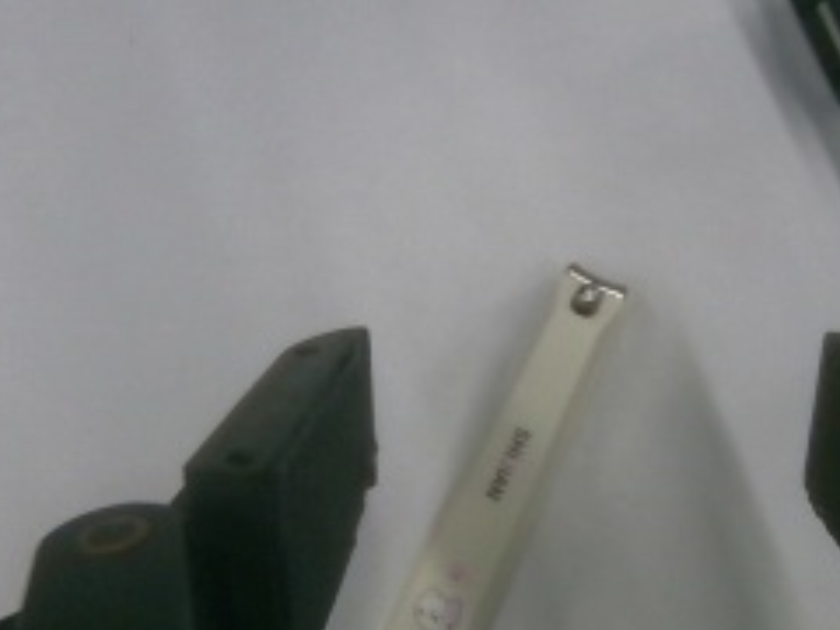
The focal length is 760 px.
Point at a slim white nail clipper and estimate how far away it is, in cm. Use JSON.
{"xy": [460, 575], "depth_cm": 11.4}
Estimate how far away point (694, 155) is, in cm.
14.0
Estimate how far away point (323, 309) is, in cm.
13.3
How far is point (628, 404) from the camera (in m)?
0.130
